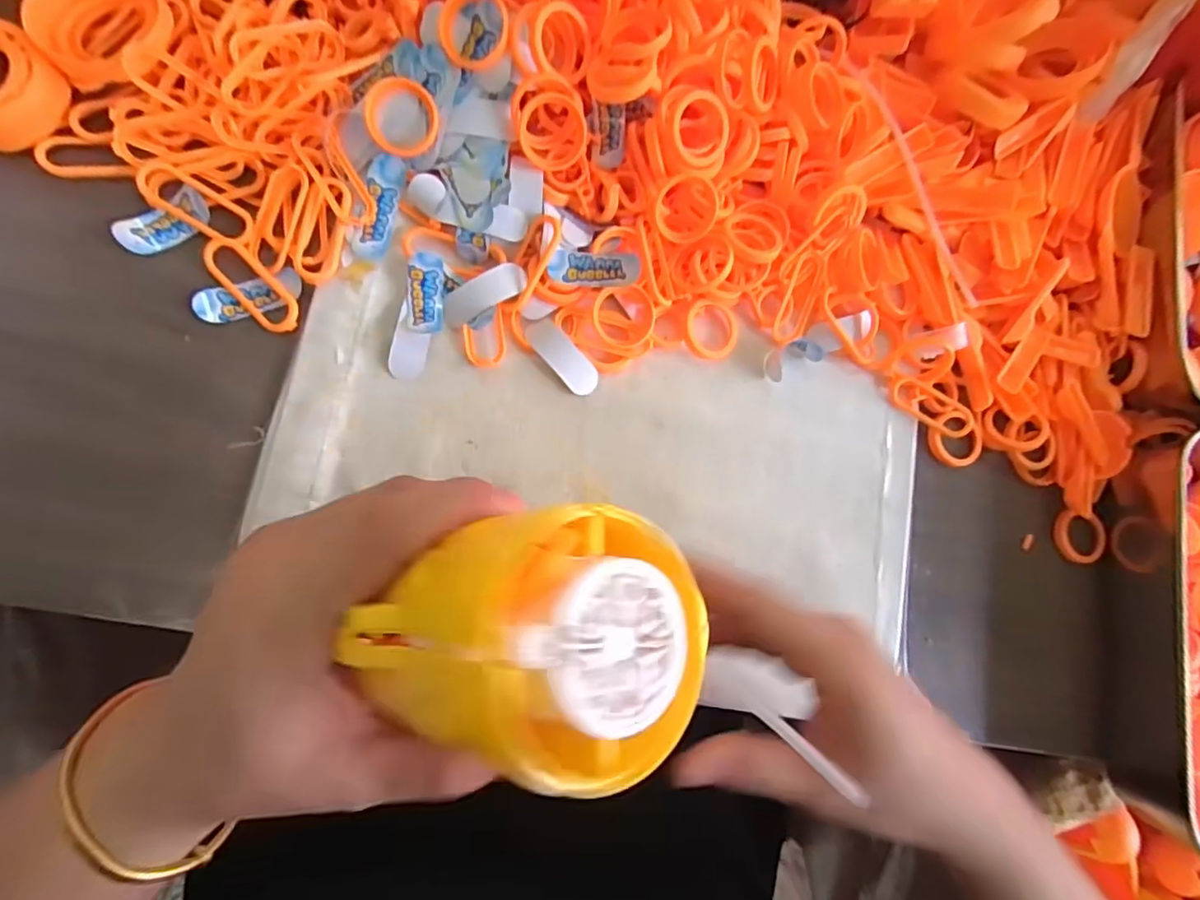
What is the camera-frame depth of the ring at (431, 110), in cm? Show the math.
Edge pixels: (401, 77), (401, 158)
True size parallel to the image plane ≈ 4.0 cm
Size in the image = 158 - 77 = 81 px
Focal length ≈ 580 px
Depth = focal length * true size / size in the image = 580 * 4.0 / 81 = 28.6 cm
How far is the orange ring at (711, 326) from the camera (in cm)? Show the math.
Edge pixels: (707, 300), (707, 359)
True size parallel to the image plane ≈ 3.3 cm
Size in the image = 359 - 300 = 59 px
Depth = focal length * true size / size in the image = 580 * 3.3 / 59 = 32.4 cm
